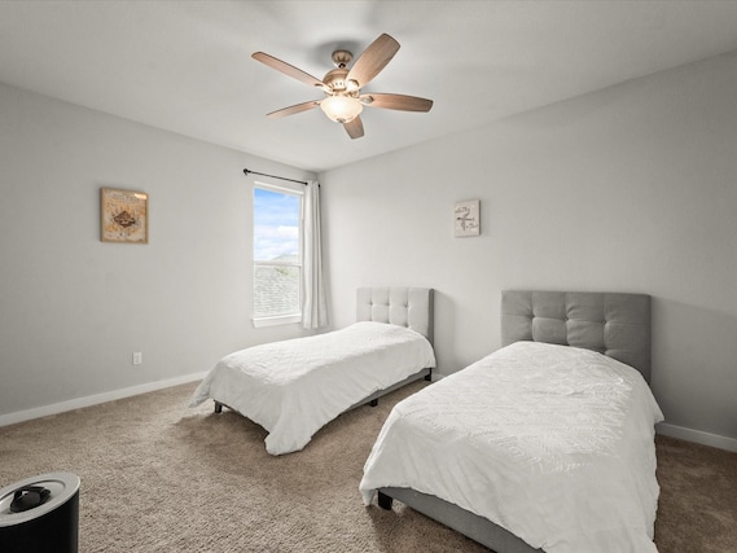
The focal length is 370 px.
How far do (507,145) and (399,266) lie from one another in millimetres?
1641

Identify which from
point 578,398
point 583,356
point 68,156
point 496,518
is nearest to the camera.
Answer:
point 496,518

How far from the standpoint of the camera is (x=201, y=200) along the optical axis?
12.9 ft

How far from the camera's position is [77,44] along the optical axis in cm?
229

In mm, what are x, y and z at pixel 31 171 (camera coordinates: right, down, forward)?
(-2682, -835, 2886)

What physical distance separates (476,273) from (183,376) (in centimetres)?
319

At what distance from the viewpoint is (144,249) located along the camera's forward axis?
3.54 m

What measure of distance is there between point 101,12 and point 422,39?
184 cm

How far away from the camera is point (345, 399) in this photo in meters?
2.81

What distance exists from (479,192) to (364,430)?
2.42 metres

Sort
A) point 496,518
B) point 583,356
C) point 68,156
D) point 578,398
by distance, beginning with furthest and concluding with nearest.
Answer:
point 68,156 > point 583,356 > point 578,398 > point 496,518

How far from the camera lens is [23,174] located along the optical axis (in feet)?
9.35

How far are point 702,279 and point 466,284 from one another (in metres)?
1.73

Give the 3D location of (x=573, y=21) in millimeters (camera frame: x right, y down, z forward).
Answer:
(1168, -1458, 2123)

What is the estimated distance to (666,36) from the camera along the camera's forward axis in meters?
2.28

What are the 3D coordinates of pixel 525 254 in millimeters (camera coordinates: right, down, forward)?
(1398, -197, 3313)

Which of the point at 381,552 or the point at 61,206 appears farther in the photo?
the point at 61,206

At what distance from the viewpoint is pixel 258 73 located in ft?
8.60

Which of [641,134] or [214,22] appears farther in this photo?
[641,134]

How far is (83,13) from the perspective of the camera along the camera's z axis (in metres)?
2.03

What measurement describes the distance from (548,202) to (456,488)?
2.52 m

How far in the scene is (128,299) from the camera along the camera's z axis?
344 cm

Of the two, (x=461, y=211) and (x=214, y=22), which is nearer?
(x=214, y=22)
